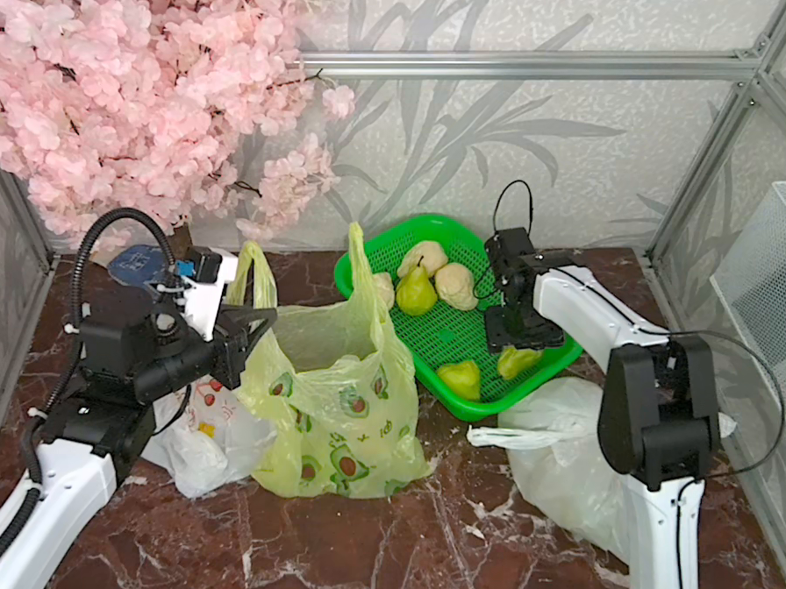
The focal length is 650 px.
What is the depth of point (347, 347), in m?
0.943
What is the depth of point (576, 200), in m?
1.200
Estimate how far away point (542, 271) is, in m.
0.769
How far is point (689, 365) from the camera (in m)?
0.605
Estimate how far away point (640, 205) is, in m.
1.200
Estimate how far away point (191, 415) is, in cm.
94.0
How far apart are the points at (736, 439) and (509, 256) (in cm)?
52.2
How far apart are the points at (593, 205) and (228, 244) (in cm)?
69.7
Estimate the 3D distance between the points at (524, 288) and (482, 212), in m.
0.445
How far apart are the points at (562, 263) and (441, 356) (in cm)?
33.0
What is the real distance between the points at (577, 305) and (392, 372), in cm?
25.5
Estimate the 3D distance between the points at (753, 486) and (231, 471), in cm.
79.0
